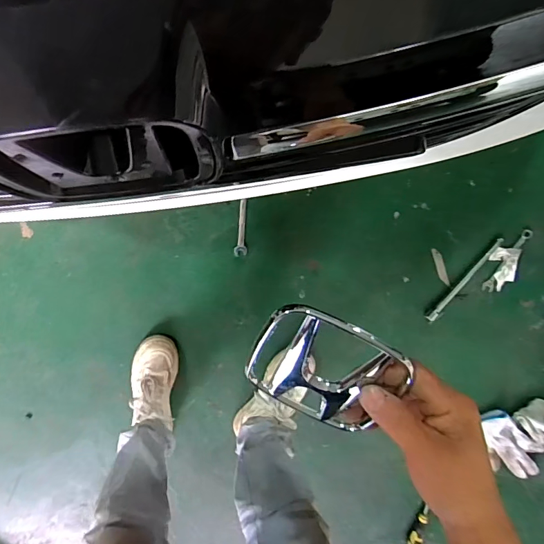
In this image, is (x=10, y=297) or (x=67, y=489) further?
(x=67, y=489)

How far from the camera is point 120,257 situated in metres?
1.00

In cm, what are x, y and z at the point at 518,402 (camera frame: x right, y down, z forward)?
(59.0, 30.9, 109.4)

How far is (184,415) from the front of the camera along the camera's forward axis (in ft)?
3.49

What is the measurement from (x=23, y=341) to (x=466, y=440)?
1.00m

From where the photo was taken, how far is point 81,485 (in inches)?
43.75

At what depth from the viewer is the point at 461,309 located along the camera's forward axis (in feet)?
3.37

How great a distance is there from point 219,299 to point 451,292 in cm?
54.2

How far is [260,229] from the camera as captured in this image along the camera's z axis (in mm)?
984

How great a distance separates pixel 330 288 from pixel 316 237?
12.5 centimetres

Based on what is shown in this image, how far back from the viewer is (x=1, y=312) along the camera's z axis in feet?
3.21

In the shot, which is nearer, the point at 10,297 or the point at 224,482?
the point at 10,297

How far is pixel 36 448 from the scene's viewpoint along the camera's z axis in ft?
3.53

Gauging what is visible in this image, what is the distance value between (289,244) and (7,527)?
1.01 m

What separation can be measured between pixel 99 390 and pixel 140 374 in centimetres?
14.6

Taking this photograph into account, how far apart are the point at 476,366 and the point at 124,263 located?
83.5 centimetres

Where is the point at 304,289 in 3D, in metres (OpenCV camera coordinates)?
(0.074, 0.040, 1.010)

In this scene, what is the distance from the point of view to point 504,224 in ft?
3.27

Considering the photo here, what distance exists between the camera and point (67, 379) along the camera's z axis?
1043 millimetres

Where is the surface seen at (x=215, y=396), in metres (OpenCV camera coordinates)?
(-0.142, 0.304, 1.076)
